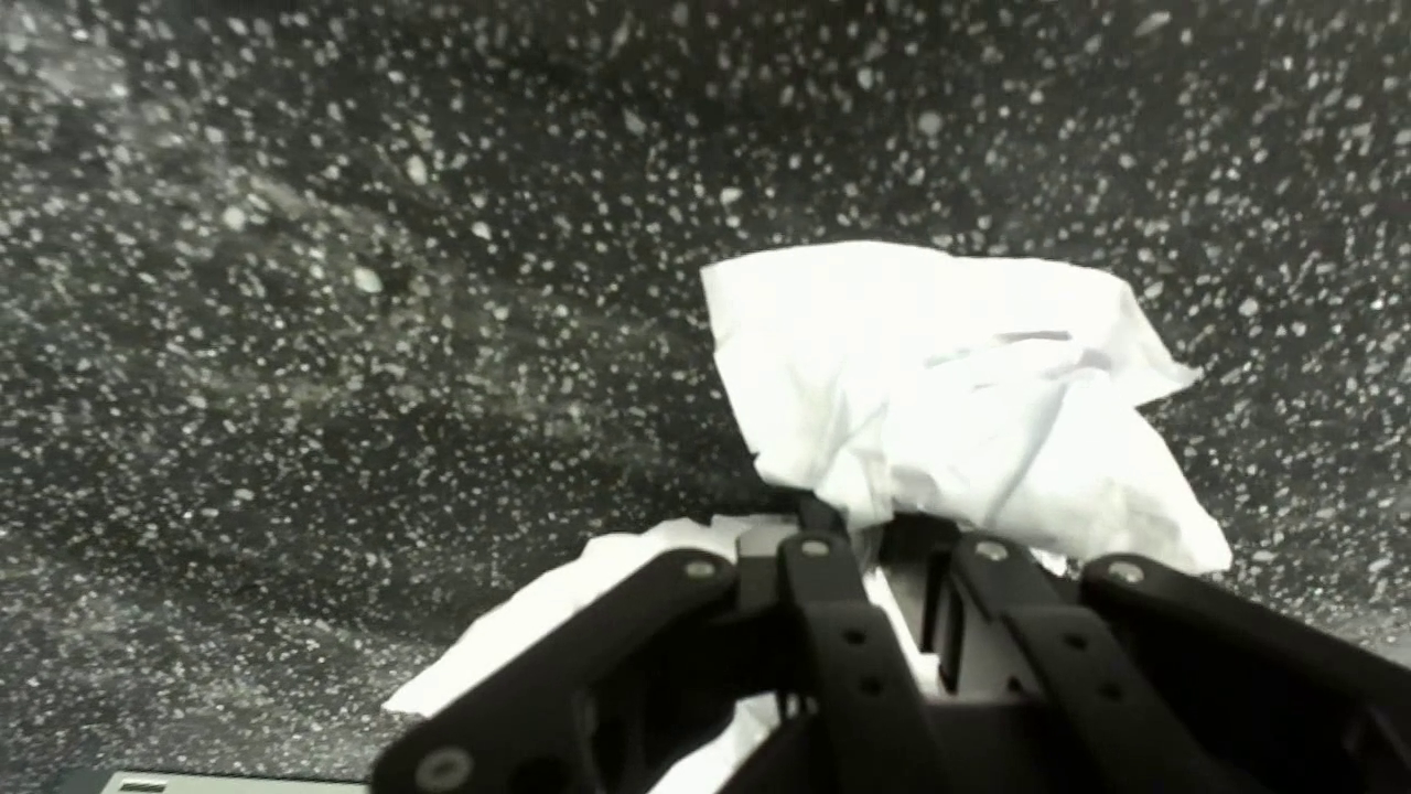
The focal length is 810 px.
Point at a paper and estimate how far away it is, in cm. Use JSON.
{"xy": [938, 376], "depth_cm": 14.4}
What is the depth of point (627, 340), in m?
0.156
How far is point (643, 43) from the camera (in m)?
0.124
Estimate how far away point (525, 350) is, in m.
0.159
